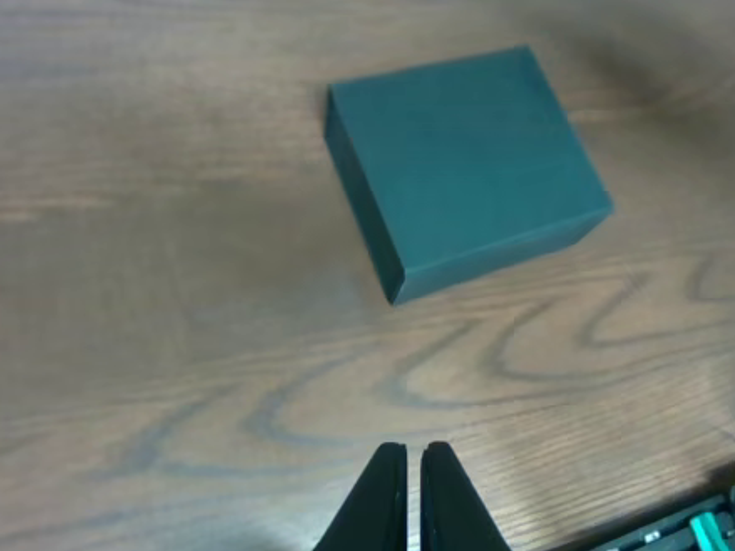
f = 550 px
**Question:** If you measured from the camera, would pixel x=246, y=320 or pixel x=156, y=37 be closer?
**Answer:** Pixel x=246, y=320 sits closer.

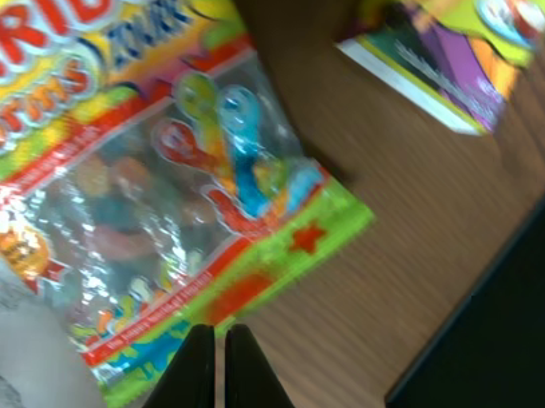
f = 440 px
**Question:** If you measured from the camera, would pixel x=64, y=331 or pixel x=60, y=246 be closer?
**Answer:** Pixel x=60, y=246 sits closer.

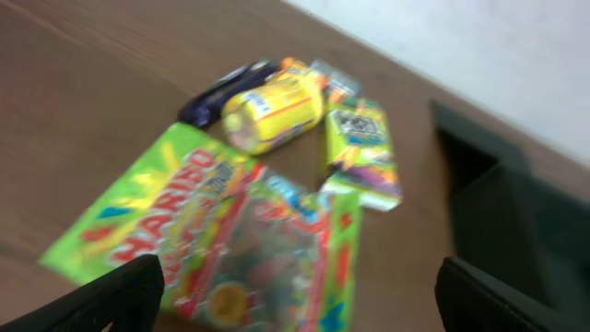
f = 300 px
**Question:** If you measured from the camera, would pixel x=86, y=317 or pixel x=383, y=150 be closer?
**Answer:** Pixel x=86, y=317 sits closer.

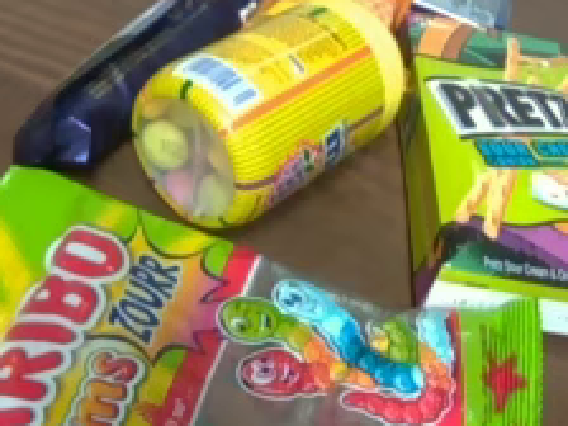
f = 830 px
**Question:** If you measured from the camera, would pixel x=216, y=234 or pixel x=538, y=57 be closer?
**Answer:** Pixel x=216, y=234 sits closer.

